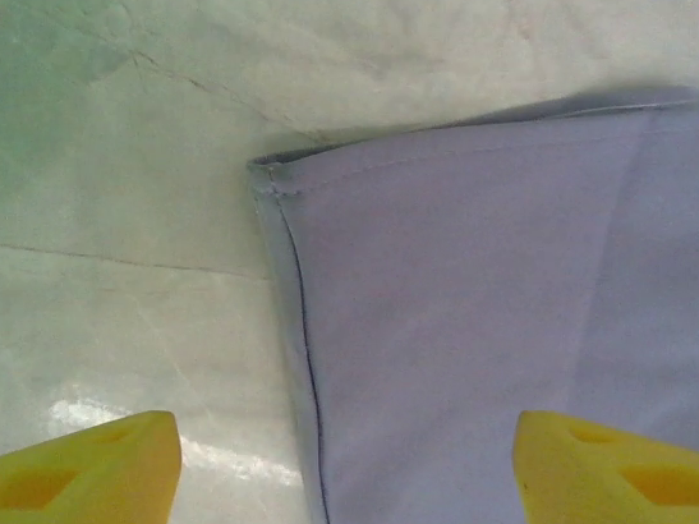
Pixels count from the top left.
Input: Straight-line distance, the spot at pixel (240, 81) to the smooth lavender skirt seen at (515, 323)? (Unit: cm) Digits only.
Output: 11.8
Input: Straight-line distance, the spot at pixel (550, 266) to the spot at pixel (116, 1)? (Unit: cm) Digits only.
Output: 14.6
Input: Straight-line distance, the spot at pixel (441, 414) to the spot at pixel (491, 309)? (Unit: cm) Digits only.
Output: 4.2
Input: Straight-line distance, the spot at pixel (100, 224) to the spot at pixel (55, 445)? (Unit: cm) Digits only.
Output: 6.2
